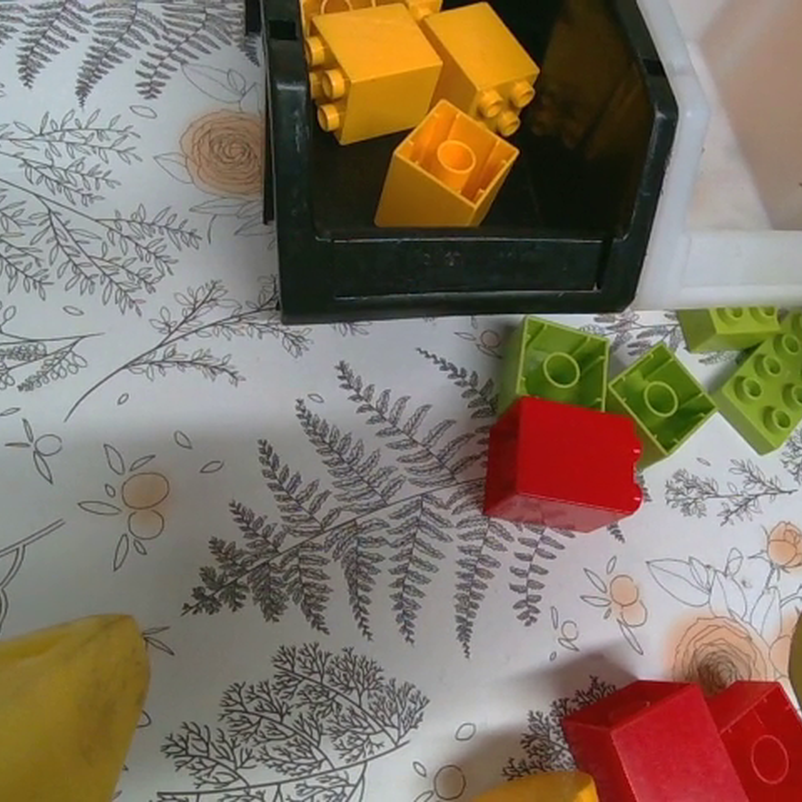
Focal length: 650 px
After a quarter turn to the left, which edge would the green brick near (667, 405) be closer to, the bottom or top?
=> top
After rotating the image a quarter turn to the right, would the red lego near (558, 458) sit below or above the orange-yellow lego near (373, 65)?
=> below
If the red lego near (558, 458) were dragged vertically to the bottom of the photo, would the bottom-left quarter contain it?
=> no
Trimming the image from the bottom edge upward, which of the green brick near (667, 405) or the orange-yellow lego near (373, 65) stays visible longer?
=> the orange-yellow lego
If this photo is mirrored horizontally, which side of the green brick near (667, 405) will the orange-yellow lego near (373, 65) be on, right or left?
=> right
